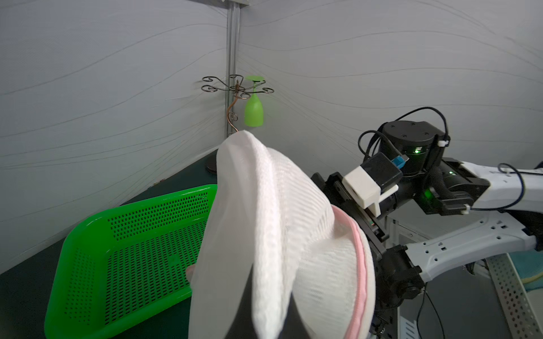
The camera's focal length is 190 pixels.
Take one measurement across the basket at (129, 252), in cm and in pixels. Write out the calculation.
Actual size ≈ 25.3 cm
Edges: (116, 207), (146, 318)
Size in the image = √((146 - 116)² + (318 - 207)²) = 115 px
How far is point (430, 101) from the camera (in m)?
0.539
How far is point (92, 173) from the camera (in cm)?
51.6
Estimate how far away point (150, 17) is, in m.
0.494
